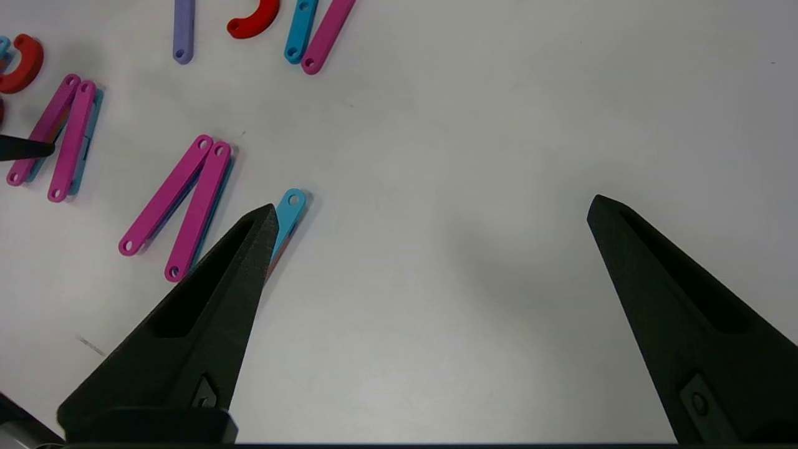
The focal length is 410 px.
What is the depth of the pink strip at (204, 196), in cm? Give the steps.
Real span ≈ 13.0 cm
Edge pixels: (173, 281), (224, 142)
Span in pixels = √((224 - 173)² + (281 - 142)²) = 148 px
Distance = focal length × real span / span in pixels = 410 × 13.0 / 148 = 36.0 cm
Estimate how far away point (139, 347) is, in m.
0.078
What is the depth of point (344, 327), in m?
0.314
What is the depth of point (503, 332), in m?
0.290
